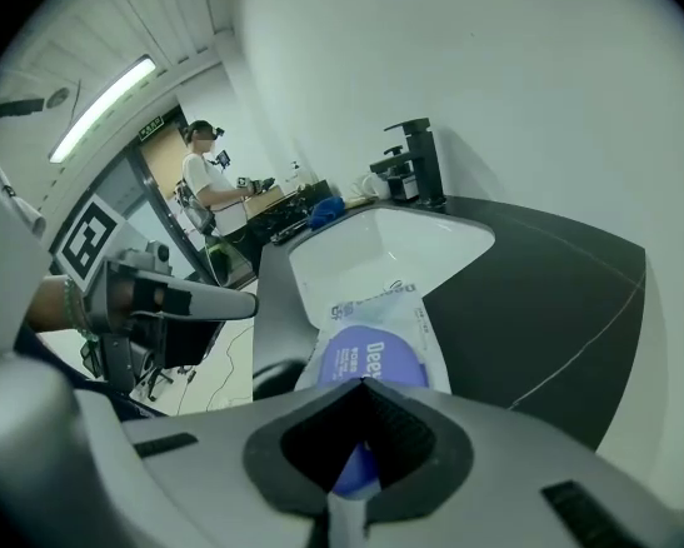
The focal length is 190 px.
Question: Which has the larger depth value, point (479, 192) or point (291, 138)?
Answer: point (291, 138)

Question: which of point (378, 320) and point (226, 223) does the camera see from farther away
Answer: point (226, 223)

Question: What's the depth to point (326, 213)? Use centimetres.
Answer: approximately 57.3 cm

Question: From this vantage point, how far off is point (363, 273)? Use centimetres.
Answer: approximately 52.9 cm

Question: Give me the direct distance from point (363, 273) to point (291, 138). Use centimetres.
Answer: approximately 133.2 cm

